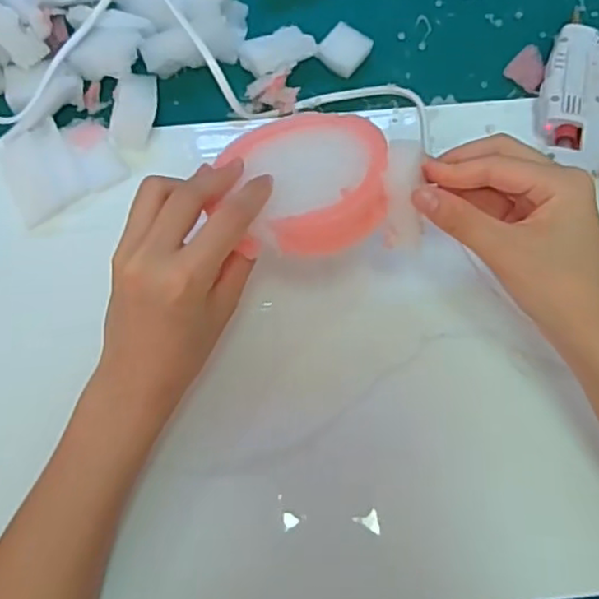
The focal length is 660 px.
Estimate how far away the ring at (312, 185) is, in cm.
34.0
